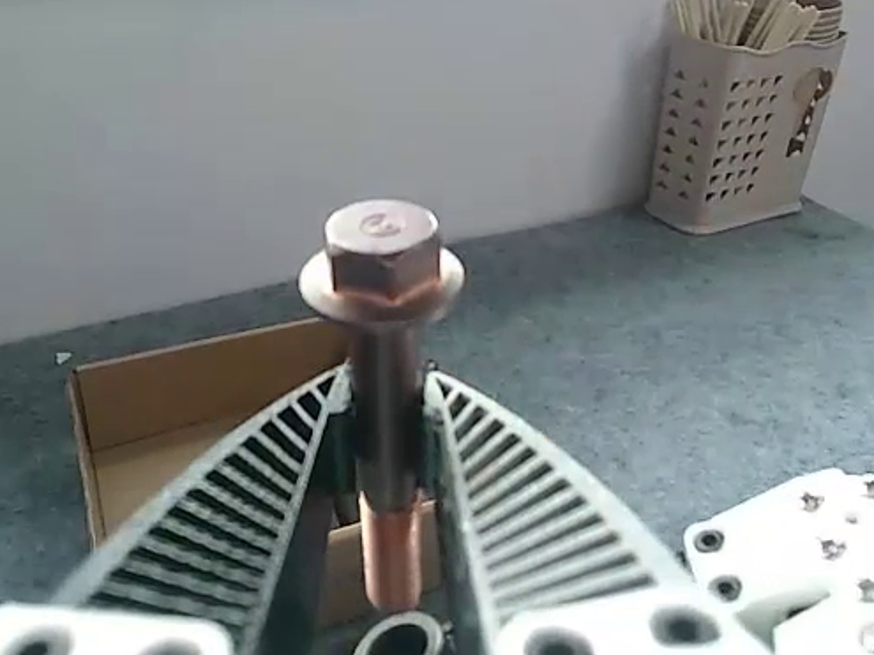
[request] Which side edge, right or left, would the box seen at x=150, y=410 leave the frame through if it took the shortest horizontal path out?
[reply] left
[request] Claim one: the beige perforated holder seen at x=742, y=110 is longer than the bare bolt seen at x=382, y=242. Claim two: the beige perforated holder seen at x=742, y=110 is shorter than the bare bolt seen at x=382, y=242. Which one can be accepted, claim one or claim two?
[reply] claim one
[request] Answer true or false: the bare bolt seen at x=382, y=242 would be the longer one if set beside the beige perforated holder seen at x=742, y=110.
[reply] false
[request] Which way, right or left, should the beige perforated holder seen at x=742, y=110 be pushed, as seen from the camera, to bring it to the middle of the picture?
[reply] left
